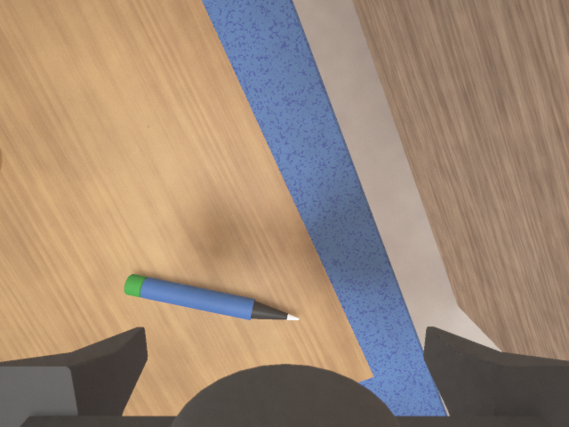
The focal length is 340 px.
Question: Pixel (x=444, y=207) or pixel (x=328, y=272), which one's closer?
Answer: pixel (x=328, y=272)

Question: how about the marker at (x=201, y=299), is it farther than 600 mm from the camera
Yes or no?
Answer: no

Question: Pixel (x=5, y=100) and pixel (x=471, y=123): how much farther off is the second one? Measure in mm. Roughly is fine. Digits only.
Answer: 371

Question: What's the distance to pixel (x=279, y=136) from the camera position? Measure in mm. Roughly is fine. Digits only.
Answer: 226

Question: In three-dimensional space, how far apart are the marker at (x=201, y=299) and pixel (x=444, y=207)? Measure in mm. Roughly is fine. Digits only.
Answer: 844

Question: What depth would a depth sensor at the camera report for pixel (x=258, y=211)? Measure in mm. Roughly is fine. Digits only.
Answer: 236

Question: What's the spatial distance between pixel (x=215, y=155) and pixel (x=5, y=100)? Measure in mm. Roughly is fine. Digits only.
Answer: 148

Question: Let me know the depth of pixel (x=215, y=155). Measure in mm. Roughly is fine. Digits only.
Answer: 230

